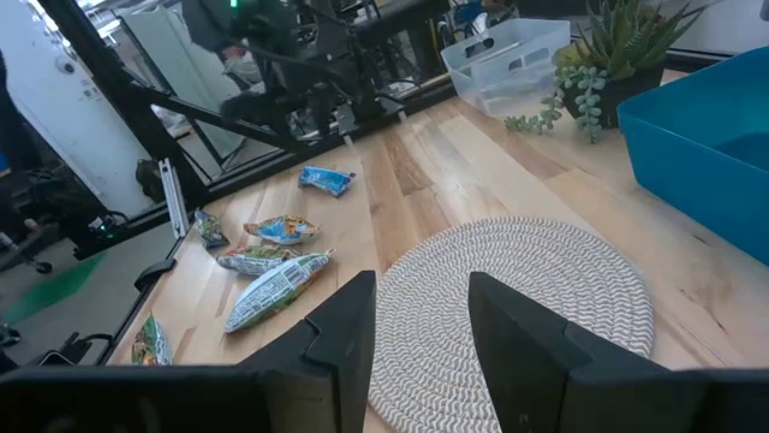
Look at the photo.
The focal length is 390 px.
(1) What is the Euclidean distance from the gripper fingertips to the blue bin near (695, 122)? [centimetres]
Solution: 34.1 cm
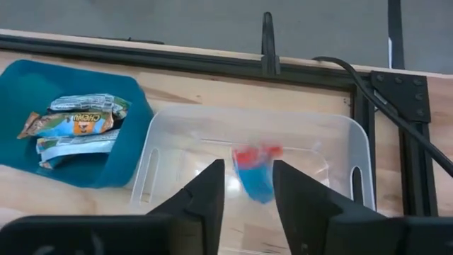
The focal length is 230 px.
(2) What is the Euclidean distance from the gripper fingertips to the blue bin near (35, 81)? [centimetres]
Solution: 36.8 cm
